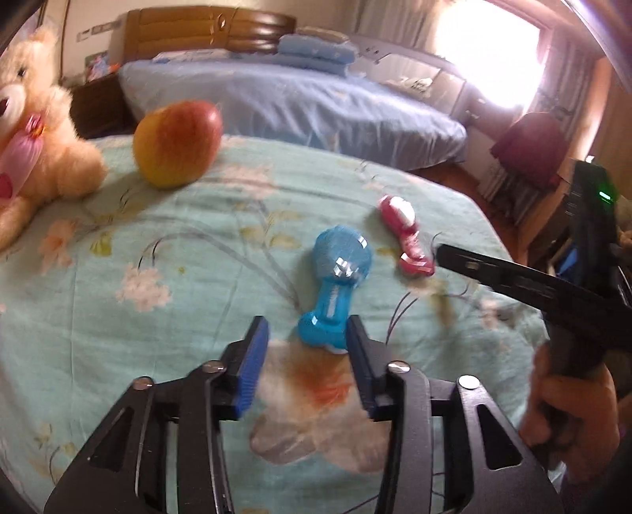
please estimate depth for the point at (233, 329)
Answer: 132 mm
please estimate depth for the point at (276, 210)
Answer: 208 mm
please estimate depth for the blue brush near (335, 285)
Answer: 157 mm
please estimate depth for the point at (302, 346)
Answer: 135 mm
